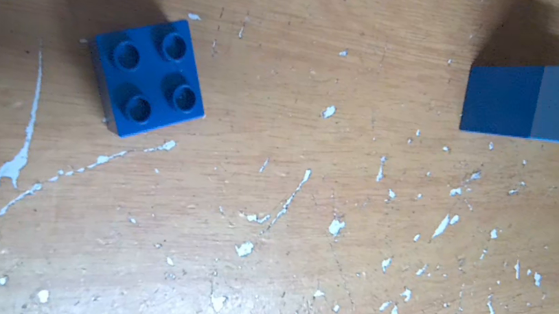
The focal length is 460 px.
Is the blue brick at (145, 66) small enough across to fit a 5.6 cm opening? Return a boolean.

true

